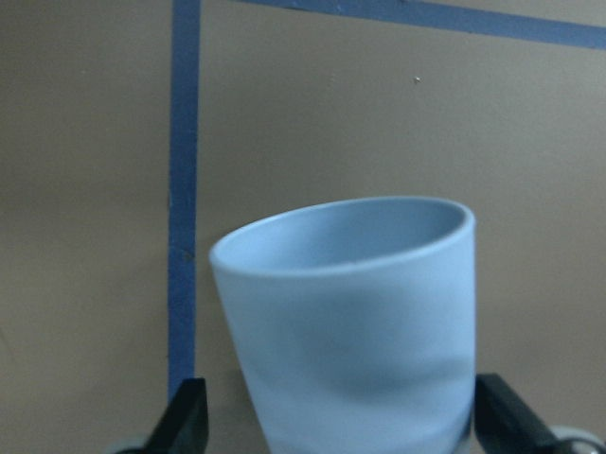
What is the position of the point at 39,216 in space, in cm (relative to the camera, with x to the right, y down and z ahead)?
(-9.5, -0.4, 15.7)

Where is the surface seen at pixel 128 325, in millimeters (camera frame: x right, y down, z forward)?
(-67, 37, 167)

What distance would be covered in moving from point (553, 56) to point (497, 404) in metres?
0.152

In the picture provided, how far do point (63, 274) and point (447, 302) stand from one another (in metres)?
0.139

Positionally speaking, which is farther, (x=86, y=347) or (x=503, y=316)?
(x=503, y=316)

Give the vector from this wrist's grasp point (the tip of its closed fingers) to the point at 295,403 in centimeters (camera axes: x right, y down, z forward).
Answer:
(-1.5, -0.1, -1.8)

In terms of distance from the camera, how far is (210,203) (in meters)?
0.168

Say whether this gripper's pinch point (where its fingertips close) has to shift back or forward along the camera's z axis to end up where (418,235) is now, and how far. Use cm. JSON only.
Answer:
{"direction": "forward", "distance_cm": 2.0}

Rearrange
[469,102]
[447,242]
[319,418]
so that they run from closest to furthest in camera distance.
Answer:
[319,418] < [447,242] < [469,102]

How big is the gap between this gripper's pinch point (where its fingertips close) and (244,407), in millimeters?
43

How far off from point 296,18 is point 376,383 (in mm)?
136

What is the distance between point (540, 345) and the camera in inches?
8.07

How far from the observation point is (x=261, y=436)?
0.595ft

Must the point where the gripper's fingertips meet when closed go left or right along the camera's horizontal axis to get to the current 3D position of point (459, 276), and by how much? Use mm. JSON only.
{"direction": "right", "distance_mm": 45}

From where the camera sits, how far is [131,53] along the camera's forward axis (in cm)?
15.8

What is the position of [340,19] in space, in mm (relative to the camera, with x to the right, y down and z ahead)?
(14, -82, 172)

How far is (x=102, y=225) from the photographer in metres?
0.161

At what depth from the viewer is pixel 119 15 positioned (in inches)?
6.15

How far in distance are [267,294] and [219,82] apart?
8.2 cm

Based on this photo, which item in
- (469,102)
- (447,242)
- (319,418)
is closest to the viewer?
(319,418)

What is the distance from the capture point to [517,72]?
190mm

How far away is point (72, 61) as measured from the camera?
15.4cm

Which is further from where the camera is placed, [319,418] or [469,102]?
[469,102]

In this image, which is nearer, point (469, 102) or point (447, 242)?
point (447, 242)

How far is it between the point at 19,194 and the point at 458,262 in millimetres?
160

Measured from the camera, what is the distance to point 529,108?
193 mm

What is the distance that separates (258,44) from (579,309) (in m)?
0.188
